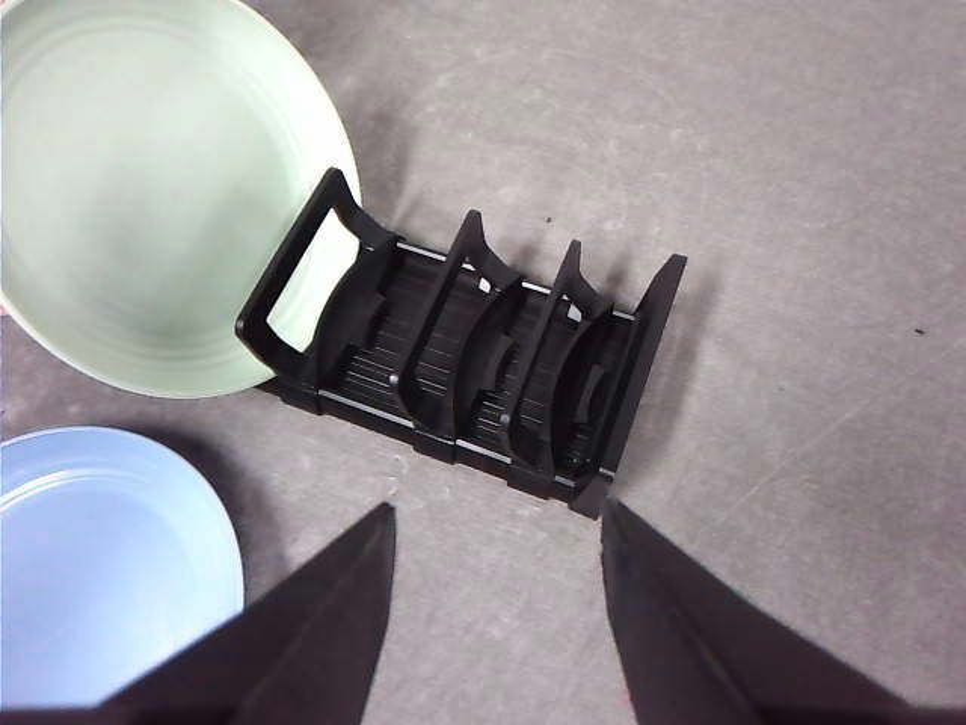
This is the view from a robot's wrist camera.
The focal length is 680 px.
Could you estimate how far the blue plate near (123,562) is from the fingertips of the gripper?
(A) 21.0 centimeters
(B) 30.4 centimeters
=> (B) 30.4 centimeters
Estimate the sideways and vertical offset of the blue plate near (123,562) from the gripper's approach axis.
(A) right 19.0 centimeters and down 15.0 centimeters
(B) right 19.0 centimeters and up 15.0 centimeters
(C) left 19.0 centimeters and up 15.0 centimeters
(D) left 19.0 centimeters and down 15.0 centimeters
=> (D) left 19.0 centimeters and down 15.0 centimeters
